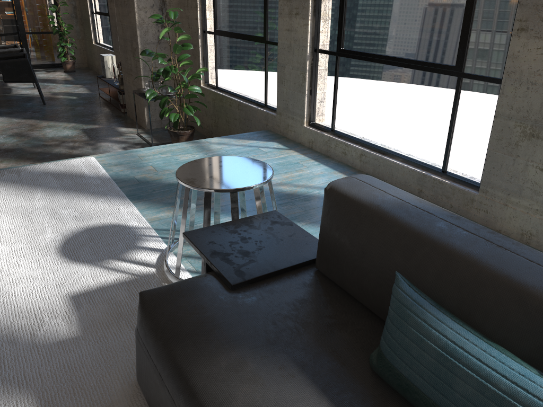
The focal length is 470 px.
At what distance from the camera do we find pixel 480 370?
91cm

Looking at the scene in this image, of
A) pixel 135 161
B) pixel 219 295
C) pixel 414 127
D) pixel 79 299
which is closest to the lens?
pixel 219 295

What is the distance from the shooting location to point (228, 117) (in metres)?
5.41

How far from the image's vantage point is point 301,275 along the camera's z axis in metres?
1.57

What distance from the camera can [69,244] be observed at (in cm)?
248

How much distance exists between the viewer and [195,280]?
152 cm

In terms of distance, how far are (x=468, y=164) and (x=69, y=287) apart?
2322 mm

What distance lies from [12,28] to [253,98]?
8387 millimetres

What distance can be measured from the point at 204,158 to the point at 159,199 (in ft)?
2.79

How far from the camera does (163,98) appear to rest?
512cm

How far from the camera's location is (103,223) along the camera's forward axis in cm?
271

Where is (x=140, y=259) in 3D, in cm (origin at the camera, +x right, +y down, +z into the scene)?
(-66, 28, 235)

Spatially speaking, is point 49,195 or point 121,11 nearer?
point 49,195

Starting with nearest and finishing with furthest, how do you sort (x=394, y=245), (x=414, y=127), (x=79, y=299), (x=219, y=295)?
(x=394, y=245)
(x=219, y=295)
(x=79, y=299)
(x=414, y=127)

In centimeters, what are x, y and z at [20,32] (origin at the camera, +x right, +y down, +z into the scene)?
(-571, -389, 1070)

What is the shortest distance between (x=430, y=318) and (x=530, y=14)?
6.46 feet

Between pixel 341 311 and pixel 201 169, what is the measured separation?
1.07 metres

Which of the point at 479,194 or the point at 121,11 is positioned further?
the point at 121,11

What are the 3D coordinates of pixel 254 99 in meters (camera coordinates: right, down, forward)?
(-0.18, -1.10, 4.96)

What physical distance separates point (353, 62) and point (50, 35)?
9.94 meters

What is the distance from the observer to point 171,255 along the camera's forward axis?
2399mm

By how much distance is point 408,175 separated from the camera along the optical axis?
3.21 metres

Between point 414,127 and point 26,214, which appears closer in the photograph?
point 26,214
